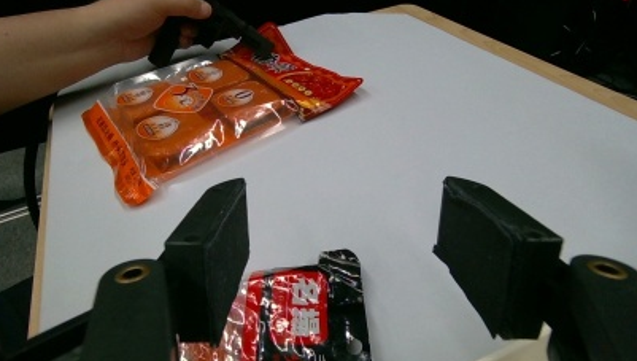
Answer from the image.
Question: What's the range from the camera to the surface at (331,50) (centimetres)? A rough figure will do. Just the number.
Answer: 46

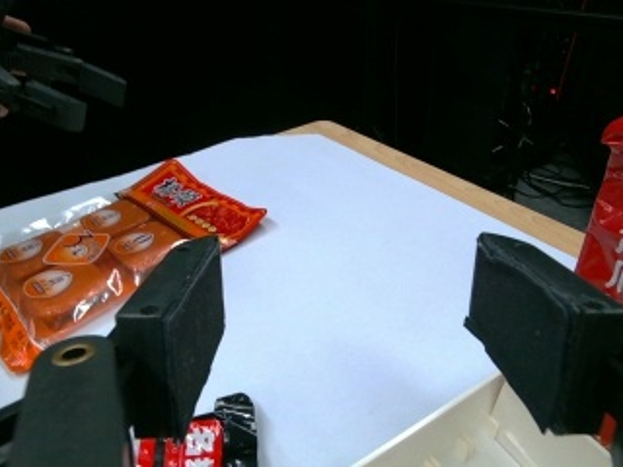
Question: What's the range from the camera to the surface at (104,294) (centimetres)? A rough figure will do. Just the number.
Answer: 36

